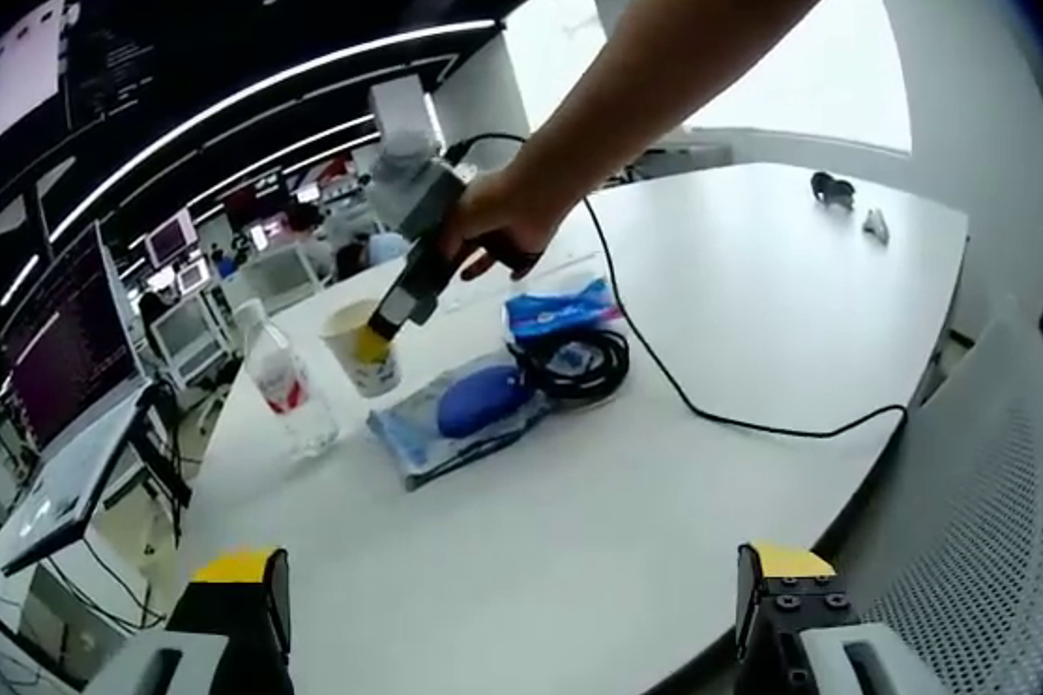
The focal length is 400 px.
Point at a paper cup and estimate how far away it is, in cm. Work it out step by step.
Location: (377, 377)
Edges: (345, 305), (375, 396)
Span in the image = sqrt((375 - 345)^2 + (396 - 305)^2) = 96 px
True span: about 9.8 cm
Distance from the camera = focal length * true span / span in the image = 400 * 9.8 / 96 = 40.8 cm
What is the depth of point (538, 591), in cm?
22.0
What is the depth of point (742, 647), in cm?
7.0
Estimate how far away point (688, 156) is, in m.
2.105
